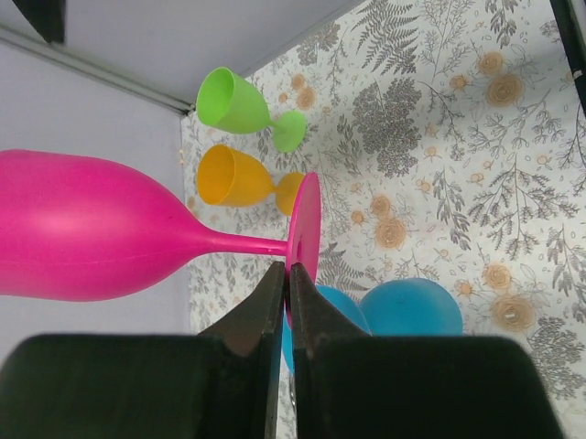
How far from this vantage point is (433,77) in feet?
1.56

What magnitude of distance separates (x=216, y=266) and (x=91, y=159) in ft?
1.79

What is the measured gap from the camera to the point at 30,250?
0.501 ft

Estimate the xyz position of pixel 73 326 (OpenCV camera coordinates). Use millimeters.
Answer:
(-377, 173, 598)

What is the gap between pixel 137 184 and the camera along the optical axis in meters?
0.17

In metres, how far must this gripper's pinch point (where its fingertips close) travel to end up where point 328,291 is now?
0.09

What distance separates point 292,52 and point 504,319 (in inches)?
21.36

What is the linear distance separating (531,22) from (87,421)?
0.54 m

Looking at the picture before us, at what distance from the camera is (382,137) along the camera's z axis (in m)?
0.52

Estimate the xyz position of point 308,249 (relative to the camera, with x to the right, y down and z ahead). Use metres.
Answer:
(0.006, 0.012, 0.174)

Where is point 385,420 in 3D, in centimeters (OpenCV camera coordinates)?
(0.8, 1.7, 3.0)

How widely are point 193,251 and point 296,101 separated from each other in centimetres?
50.9

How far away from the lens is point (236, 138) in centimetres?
71.4

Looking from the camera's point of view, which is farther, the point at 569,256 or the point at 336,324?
the point at 569,256

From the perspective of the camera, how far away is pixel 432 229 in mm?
458

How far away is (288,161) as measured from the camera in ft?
2.04

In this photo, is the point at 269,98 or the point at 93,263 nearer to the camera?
the point at 93,263

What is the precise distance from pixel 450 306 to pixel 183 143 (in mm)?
701

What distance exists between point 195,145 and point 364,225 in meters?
0.47

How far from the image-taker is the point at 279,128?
618 mm

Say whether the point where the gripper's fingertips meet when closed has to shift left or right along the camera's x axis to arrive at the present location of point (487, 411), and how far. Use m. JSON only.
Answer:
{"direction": "right", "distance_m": 0.020}

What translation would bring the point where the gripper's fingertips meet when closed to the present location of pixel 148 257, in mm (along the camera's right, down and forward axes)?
(-65, -3, 18)

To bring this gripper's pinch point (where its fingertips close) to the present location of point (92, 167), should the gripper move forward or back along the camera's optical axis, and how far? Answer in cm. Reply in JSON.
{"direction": "forward", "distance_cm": 2.5}

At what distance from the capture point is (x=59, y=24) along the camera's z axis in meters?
0.20

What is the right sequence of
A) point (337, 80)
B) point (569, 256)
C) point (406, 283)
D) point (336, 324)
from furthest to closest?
point (337, 80)
point (569, 256)
point (406, 283)
point (336, 324)

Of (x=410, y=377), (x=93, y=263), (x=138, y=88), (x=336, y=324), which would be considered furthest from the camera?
(x=138, y=88)

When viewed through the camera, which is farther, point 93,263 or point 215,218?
point 215,218
